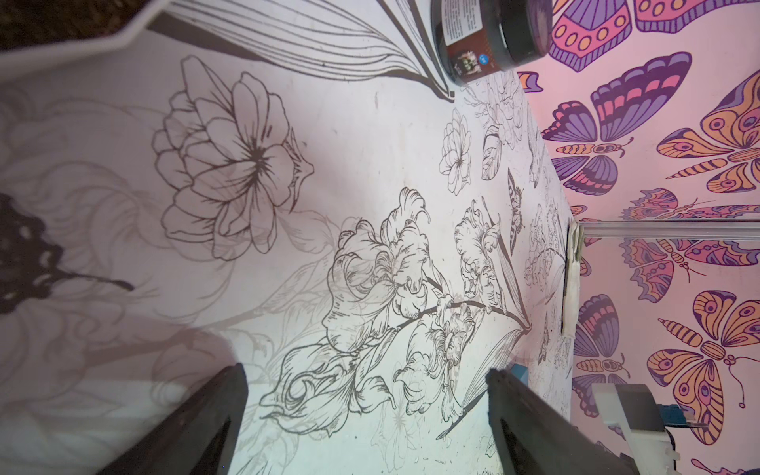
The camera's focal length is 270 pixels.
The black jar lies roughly 20 centimeters from the fingertips.
